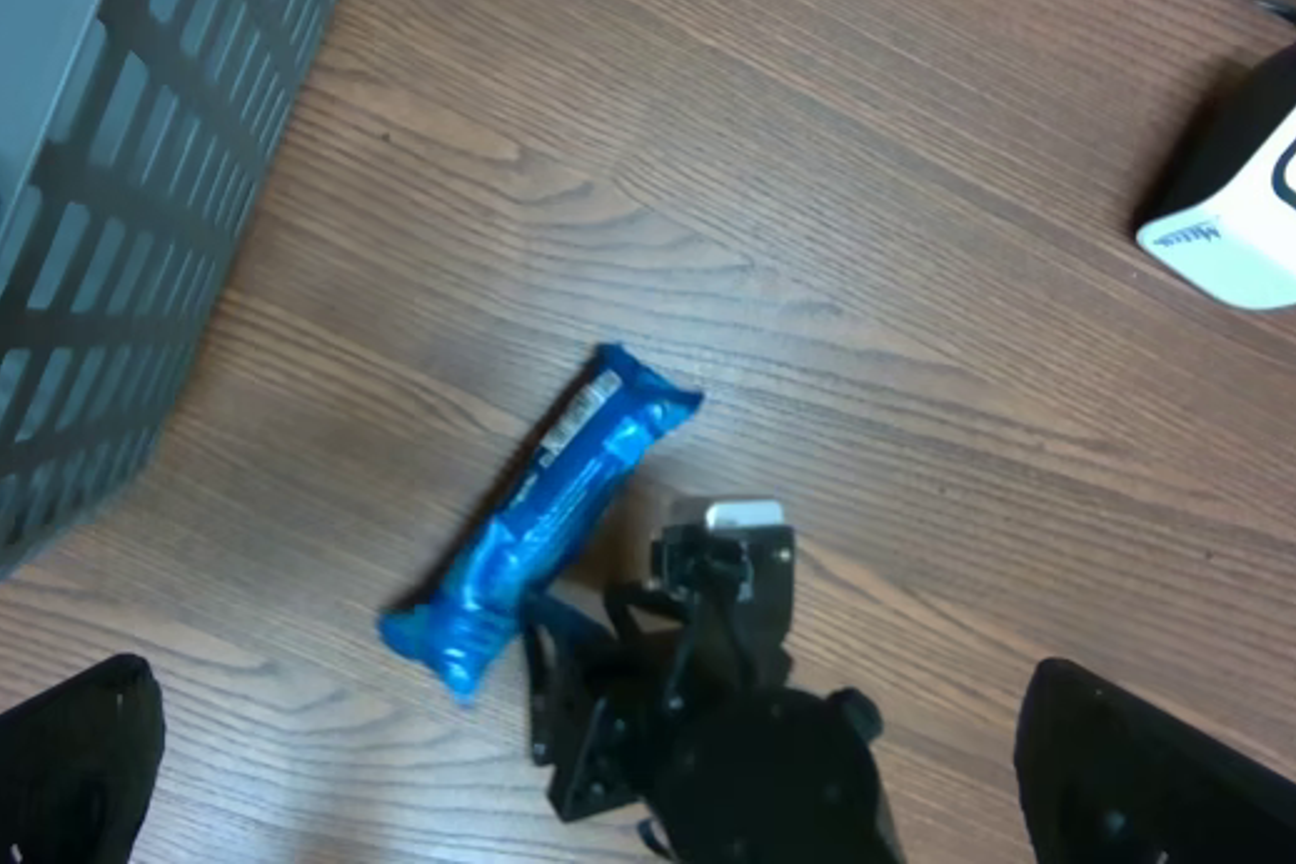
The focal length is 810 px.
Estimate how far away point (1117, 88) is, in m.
0.44
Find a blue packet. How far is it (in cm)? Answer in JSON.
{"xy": [633, 405], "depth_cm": 37.5}
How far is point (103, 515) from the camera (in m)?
0.39
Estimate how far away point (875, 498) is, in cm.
43.9
